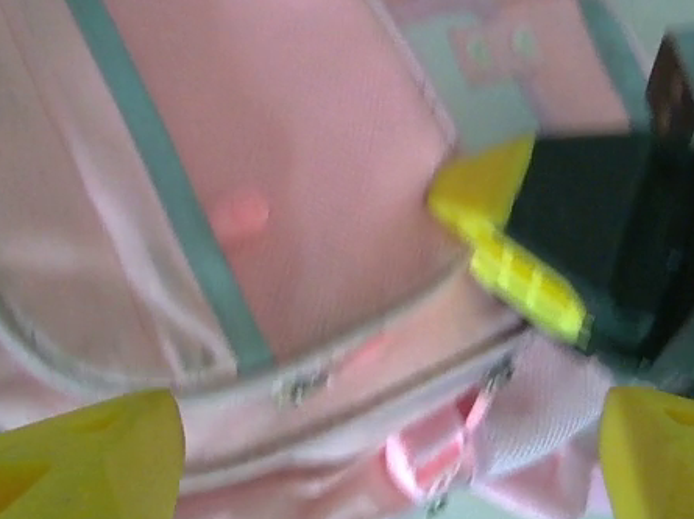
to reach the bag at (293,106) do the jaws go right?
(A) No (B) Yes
(A) No
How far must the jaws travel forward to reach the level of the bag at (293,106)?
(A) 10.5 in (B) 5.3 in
(B) 5.3 in
